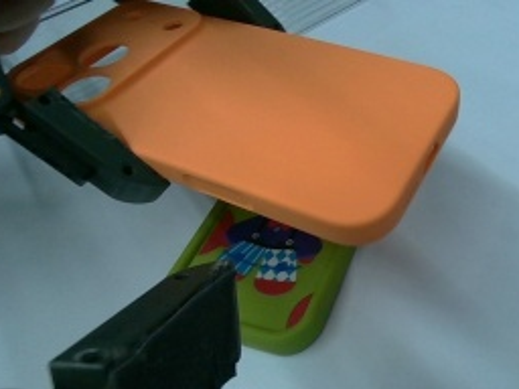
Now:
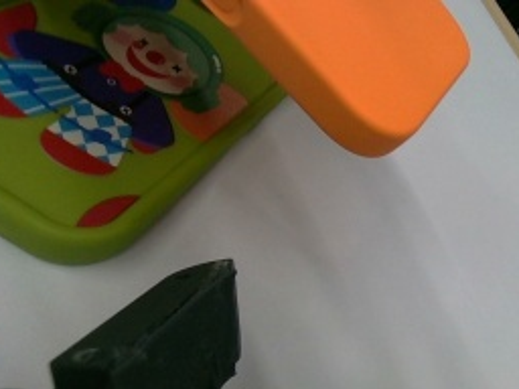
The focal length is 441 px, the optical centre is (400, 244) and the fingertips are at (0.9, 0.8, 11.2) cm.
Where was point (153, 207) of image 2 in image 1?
[323, 297]
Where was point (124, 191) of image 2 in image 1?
[304, 294]
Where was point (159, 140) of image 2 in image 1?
[313, 251]
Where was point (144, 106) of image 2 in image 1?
[298, 234]
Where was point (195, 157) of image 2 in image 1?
[338, 251]
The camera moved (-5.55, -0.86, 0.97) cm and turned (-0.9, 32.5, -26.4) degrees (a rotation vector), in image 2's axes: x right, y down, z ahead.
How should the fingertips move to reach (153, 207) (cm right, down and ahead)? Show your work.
Match in image 1: (323, 297)
Lens distortion: small
With the camera's turn undone = (323, 297) rotated by (0.9, -32.5, 26.4) degrees = (-14, 182)
Parallax in x = -14 − 153 = -167 px
Pixels from centre = -14 − 400 = -414 px
Depth = (focal length × move right − pixels from centre × move ahead) / parallax = (441 × (-5.55) − (-414) × 0.97) / (-167) = (-2447.55 − (-401.58)) / (-167) = -2045.97 / (-167) = 12.3 cm
Right of the camera = (x − centre x) × depth / focal length = (153 − 400) × 12.3 / 441 = -6.9 cm
Down from the camera = (y − centre y) × depth / focal length = (207 − 244) × 12.3 / 441 = -1.0 cm
From the fingertips = (right, down, depth) − fingertips = (-6.9, -1.0, 12.3) − (0.9, 0.8, 11.2) = (-7.8, -1.8, 1.1) cm
Between the fingers? no
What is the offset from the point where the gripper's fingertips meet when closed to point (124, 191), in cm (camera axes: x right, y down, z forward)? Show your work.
Match in image 1: (304, 294)
Lens distortion: small
With the camera's turn undone = (304, 294) rotated by (0.9, -32.5, 26.4) degrees = (-44, 166)
Parallax in x = -44 − 124 = -168 px
Pixels from centre = -44 − 400 = -444 px
Depth = (focal length × move right − pixels from centre × move ahead) / parallax = (441 × (-5.55) − (-444) × 0.97) / (-168) = (-2447.55 − (-430.68)) / (-168) = -2016.87 / (-168) = 12.0 cm
Right of the camera = (x − centre x) × depth / focal length = (124 − 400) × 12.0 / 441 = -7.5 cm
Down from the camera = (y − centre y) × depth / focal length = (191 − 244) × 12.0 / 441 = -1.4 cm
From the fingertips = (right, down, depth) − fingertips = (-7.5, -1.4, 12.0) − (0.9, 0.8, 11.2) = (-8.4, -2.2, 0.8) cm
Between the fingers? no
